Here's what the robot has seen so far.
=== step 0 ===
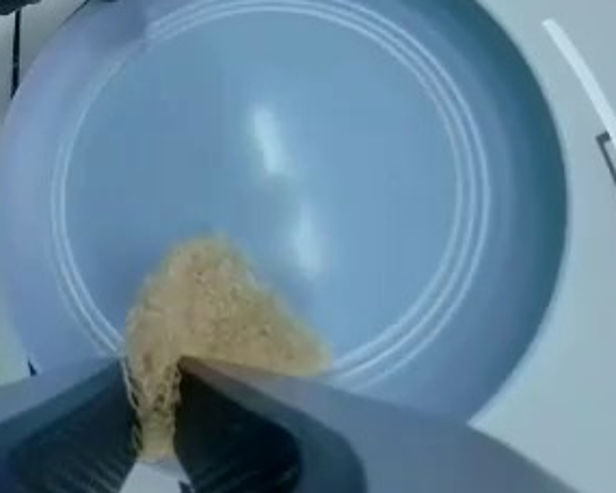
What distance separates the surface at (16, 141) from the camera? 12 cm
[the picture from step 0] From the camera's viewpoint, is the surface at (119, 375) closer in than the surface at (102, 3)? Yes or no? yes
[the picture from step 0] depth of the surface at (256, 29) 15 cm
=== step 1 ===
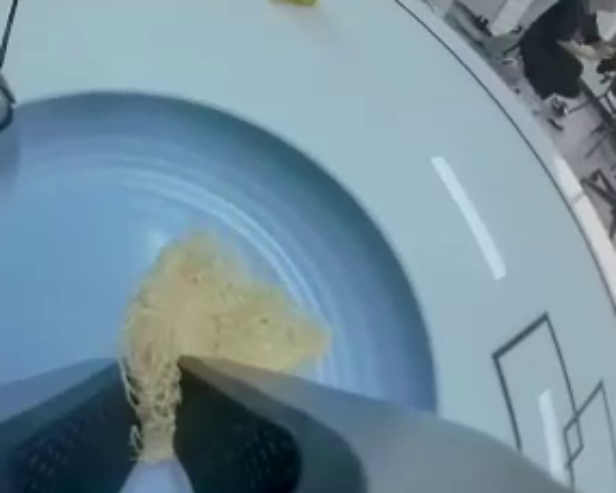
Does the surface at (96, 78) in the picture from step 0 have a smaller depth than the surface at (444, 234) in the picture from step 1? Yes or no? yes
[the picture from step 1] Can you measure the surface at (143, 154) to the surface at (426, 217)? 17 cm
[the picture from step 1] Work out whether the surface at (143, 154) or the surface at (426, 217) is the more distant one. the surface at (426, 217)
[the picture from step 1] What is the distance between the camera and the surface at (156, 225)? 14 cm
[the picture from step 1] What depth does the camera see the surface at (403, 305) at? 14 cm
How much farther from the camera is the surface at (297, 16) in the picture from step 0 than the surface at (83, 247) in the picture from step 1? 3 cm
